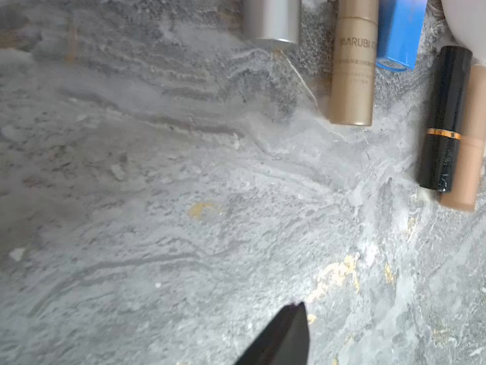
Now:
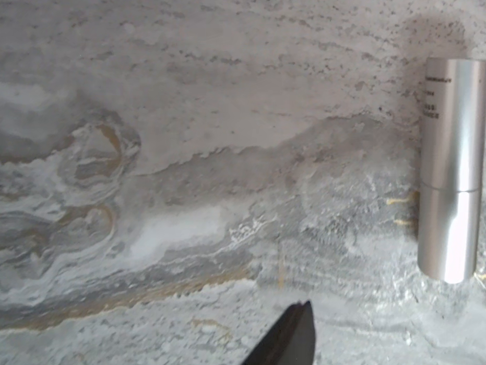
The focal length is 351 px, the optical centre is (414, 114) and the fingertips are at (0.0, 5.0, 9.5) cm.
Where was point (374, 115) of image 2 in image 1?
out of view
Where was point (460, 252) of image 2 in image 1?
[281, 10]
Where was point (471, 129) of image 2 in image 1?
out of view
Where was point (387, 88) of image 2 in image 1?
out of view
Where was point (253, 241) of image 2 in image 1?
[30, 2]
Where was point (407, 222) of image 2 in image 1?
[231, 16]
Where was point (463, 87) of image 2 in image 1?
out of view
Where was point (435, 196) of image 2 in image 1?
out of view
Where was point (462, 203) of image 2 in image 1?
out of view
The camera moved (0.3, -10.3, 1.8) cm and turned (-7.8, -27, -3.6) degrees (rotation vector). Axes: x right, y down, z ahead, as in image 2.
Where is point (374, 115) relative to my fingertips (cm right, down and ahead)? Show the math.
Same point in image 1: out of view, so can't triangulate
Estimated depth ≈ 13.3 cm
Right of the camera = (x - centre x) · depth / focal length = (374 - 414) · 13.3 / 351 = -1.5 cm
Down from the camera = (y - centre y) · depth / focal length = (115 - 114) · 13.3 / 351 = 0.0 cm
From the fingertips = (right, down, depth) - fingertips = (-1.5, 0.0, 13.3) - (0.0, 5.0, 9.5) = (-1.5, -5.0, 3.8) cm
Is that point where the fingertips would close? no
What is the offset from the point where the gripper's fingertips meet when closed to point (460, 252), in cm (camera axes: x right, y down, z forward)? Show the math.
Same point in image 1: (281, 10)
Lens distortion: small
Corrected for the turn = (281, 10) rotated by (7.8, 27, 3.6) degrees = (459, -40)
Disparity in y = -40 - 252 = -292 px
Pixels from centre = -40 - 114 = -154 px
Depth = (focal length · move down - pixels from centre · move ahead) / disparity = (351 · (-10.3) - (-154) · 1.8) / (-292) = (-3615.3 - (-277.2)) / (-292) = -3338.1 / (-292) = 11.4 cm
Right of the camera ≈ 1.5 cm
Down from the camera ≈ 4.2 cm
From the fingertips = (right, down, depth) - fingertips = (1.5, 4.2, 11.4) - (0.0, 5.0, 9.5) = (1.5, -0.8, 1.9) cm
Is that point where the fingertips would close? no
